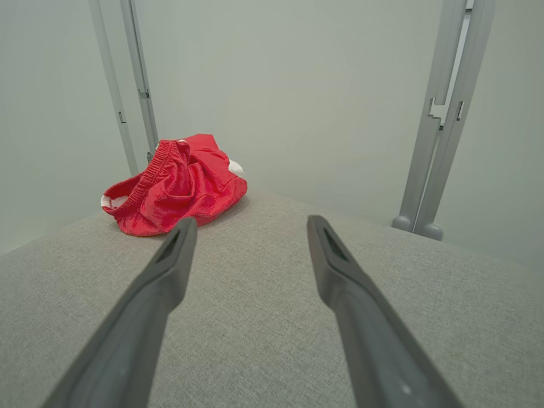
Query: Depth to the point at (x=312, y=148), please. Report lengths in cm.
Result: 75.9
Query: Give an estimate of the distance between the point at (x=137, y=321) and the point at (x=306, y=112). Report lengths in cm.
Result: 72.7
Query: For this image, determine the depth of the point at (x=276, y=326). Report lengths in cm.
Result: 24.2
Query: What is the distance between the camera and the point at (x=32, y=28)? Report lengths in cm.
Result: 59.8
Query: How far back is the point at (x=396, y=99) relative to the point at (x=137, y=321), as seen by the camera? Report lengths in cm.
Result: 54.3
